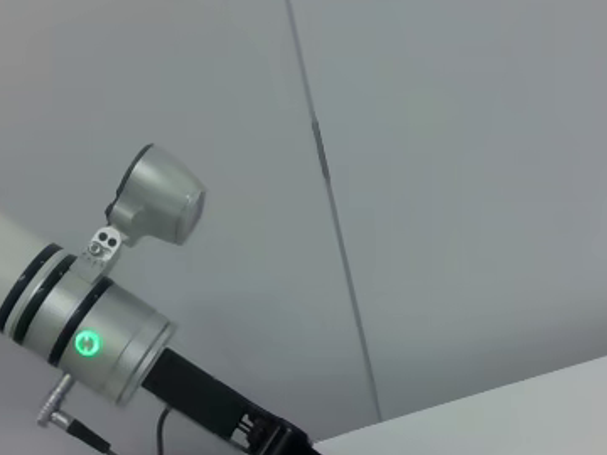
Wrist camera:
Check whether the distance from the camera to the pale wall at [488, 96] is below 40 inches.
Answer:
yep
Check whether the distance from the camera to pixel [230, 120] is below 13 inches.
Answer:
nope
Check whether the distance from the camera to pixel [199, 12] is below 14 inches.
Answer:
nope
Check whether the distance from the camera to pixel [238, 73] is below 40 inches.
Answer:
yep
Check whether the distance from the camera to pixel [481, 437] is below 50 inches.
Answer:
yep
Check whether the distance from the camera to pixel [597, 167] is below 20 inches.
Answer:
nope
